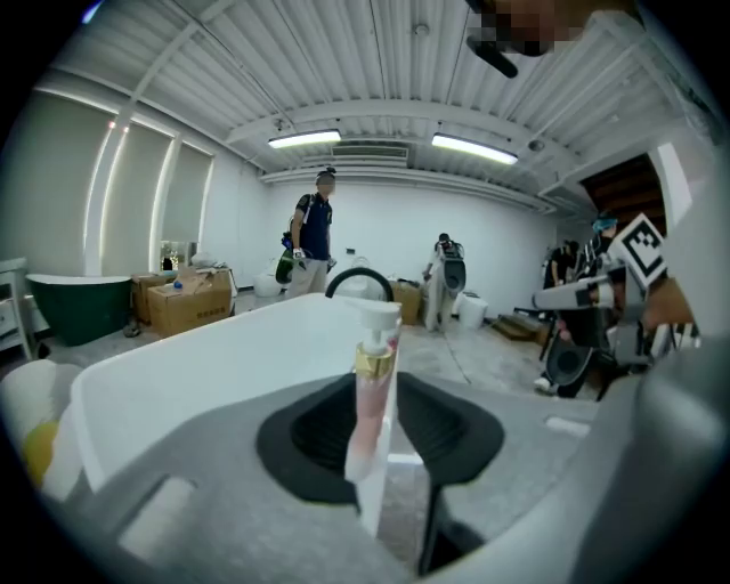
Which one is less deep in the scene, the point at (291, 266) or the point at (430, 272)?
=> The point at (291, 266)
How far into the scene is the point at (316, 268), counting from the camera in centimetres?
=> 157 centimetres
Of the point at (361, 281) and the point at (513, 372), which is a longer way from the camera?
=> The point at (361, 281)
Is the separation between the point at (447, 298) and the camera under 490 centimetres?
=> Yes
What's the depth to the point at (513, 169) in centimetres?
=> 191 centimetres
